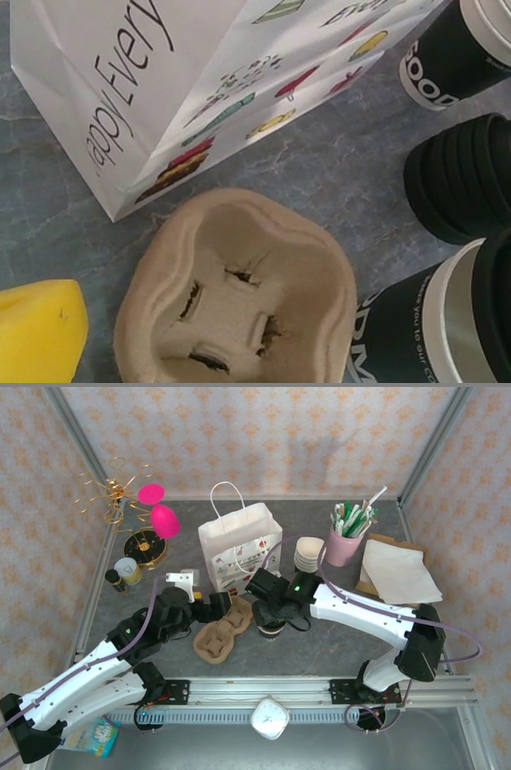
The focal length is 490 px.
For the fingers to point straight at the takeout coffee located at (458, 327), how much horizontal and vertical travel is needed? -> right by 60 mm; down by 100 mm
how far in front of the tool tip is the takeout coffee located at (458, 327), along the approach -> 83 mm
